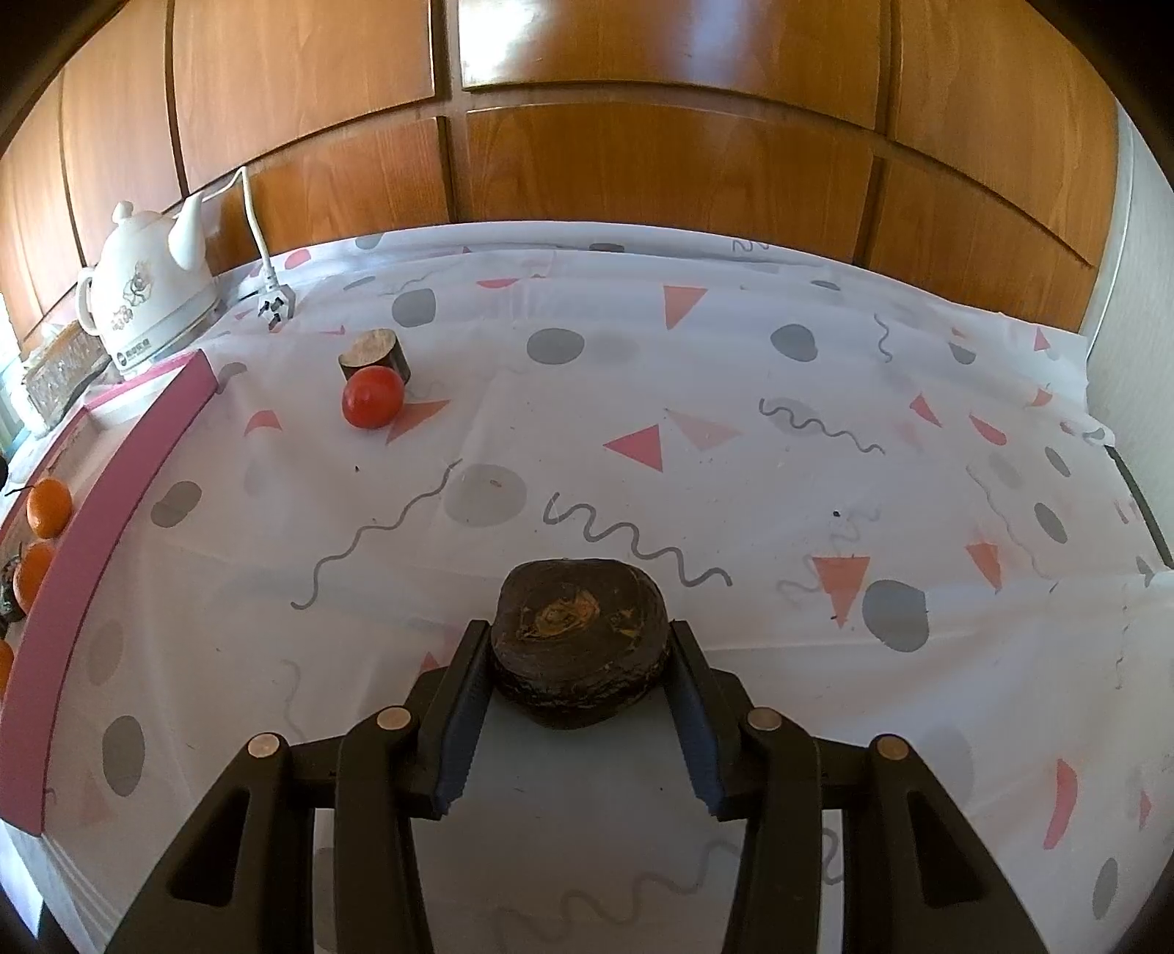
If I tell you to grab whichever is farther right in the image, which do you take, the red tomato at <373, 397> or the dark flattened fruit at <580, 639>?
the dark flattened fruit
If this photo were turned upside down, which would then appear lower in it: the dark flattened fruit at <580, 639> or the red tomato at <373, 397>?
the red tomato
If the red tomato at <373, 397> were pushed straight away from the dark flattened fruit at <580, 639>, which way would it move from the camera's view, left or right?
left
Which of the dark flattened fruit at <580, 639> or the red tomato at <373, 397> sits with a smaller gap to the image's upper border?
the red tomato
